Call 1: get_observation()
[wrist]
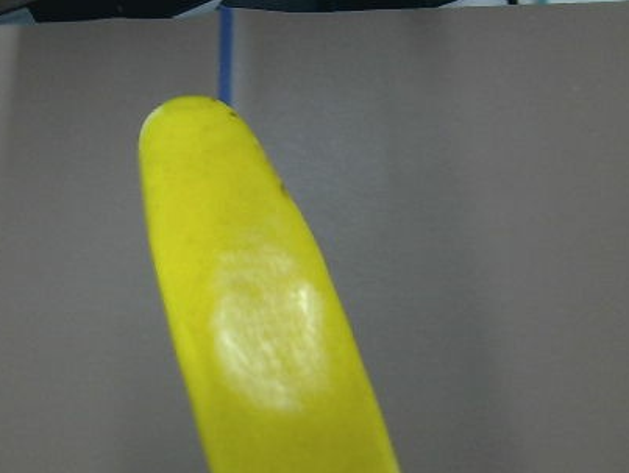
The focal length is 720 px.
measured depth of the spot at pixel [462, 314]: 47.0 centimetres
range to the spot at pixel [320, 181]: 51.1 centimetres
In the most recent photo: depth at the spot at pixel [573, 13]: 57.5 centimetres
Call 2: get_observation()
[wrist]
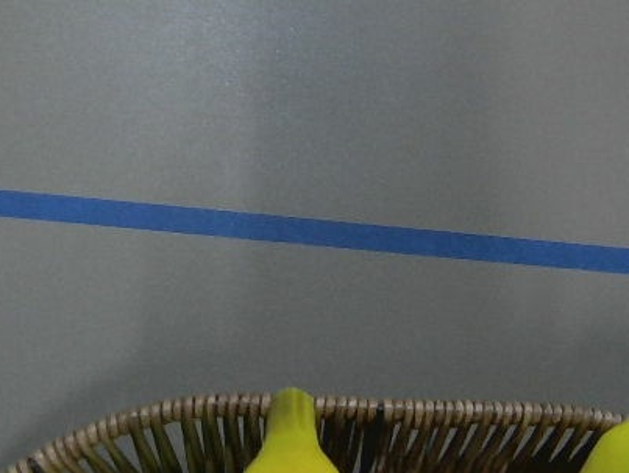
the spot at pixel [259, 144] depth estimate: 27.7 centimetres
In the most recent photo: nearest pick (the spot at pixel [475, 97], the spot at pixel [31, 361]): the spot at pixel [31, 361]
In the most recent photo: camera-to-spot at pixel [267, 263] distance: 26.6 centimetres
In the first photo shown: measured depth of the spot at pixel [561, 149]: 52.4 centimetres
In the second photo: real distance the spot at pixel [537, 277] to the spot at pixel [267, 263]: 10.2 centimetres
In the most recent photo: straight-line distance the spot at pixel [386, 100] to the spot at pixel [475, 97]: 3.6 centimetres
